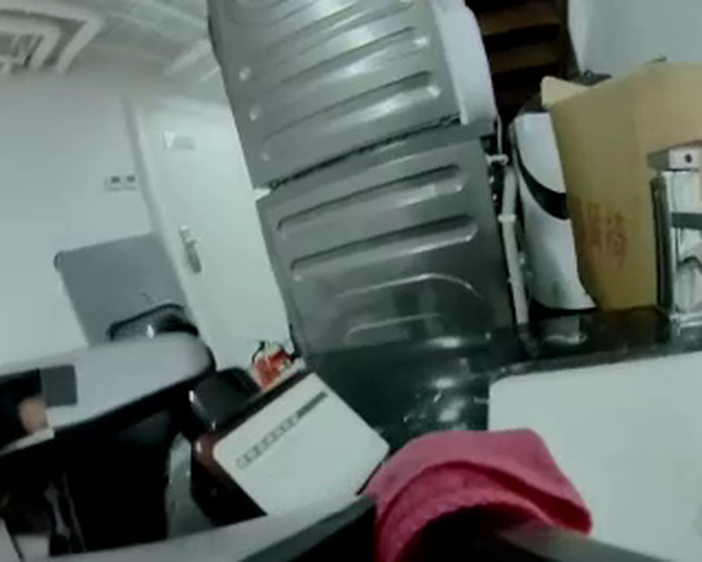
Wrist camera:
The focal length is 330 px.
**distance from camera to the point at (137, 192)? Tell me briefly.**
Maybe 197.4 centimetres.

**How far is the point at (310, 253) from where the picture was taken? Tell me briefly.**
73.5 centimetres, roughly.

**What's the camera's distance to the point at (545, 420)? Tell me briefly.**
Looks like 20.1 centimetres.

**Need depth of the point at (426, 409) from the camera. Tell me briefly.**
Roughly 25.6 centimetres from the viewpoint.

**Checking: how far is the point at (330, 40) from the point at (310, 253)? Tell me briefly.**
Close to 43.7 centimetres.

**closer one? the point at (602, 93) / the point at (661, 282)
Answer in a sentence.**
It's the point at (661, 282).

